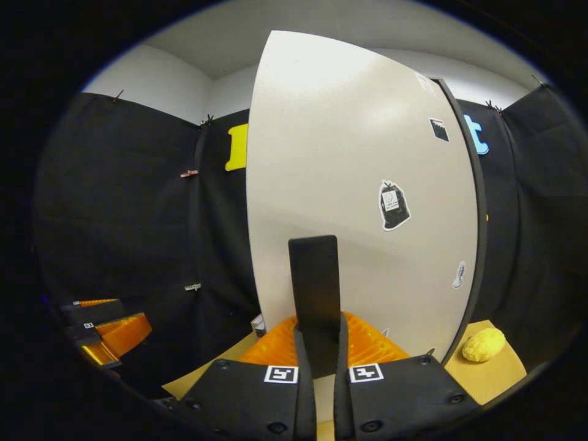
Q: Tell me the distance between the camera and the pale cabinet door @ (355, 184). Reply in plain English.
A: From the viewpoint of this photo, the pale cabinet door @ (355, 184) is 13.5 cm away.
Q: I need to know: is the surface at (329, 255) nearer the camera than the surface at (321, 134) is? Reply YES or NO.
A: YES
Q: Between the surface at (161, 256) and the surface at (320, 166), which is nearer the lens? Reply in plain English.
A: Measured from the camera, the closer of the surface at (320, 166) and the surface at (161, 256) is the surface at (320, 166).
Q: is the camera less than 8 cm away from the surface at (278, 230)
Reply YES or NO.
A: NO
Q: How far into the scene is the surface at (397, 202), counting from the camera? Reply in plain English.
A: The image puts the surface at (397, 202) at a depth of 14.8 cm.
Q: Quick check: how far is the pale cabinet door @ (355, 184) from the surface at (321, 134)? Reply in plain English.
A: Between the pale cabinet door @ (355, 184) and the surface at (321, 134), the distance is 4.8 cm.
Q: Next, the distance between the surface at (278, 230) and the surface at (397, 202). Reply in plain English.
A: Measured point to point, the surface at (278, 230) and the surface at (397, 202) are 10.2 cm apart.
